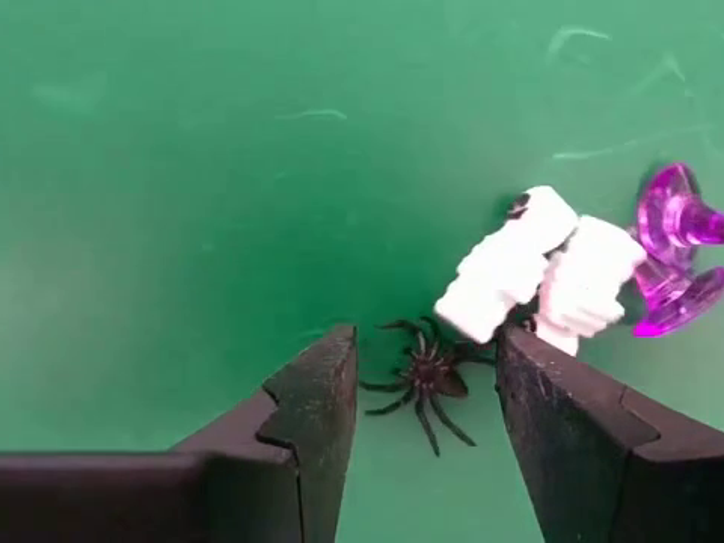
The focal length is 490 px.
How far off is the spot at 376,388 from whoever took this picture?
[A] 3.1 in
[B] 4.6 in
B

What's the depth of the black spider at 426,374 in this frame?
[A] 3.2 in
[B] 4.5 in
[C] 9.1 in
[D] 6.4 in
B

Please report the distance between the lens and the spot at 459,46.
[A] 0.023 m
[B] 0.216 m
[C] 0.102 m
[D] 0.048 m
C

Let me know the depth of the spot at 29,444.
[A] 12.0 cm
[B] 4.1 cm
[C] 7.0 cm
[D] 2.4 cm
A

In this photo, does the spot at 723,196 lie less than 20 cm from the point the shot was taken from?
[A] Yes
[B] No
A

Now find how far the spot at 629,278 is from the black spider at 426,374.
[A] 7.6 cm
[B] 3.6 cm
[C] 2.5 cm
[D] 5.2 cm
D

